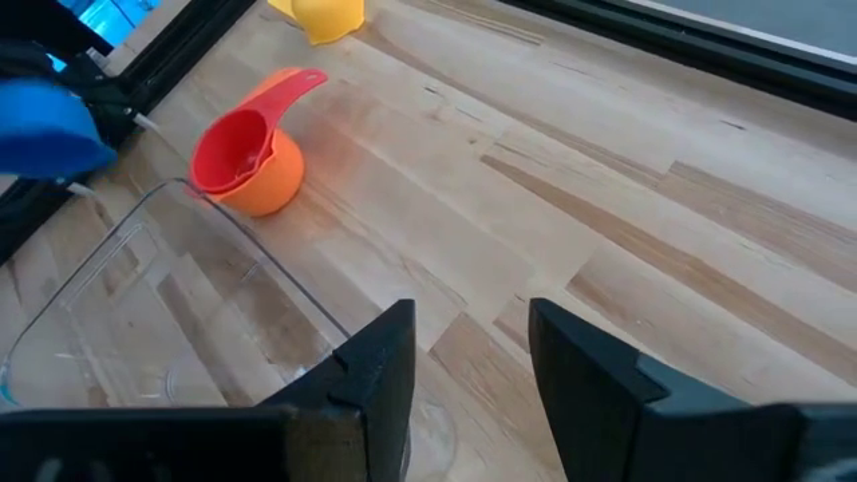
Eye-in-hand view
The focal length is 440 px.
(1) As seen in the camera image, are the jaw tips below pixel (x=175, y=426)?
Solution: No.
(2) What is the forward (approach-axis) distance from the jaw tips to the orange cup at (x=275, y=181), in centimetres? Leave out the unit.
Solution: 25.9
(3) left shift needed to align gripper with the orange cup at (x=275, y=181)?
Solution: Yes.
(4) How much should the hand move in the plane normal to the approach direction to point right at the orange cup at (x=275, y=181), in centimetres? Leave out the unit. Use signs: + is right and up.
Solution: (-14.6, -2.4)
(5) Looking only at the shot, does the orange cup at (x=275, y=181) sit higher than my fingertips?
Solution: Yes.
